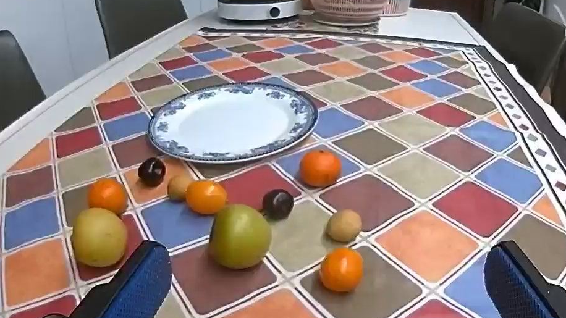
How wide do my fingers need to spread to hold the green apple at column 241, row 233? 43mm.
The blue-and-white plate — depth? 476mm.
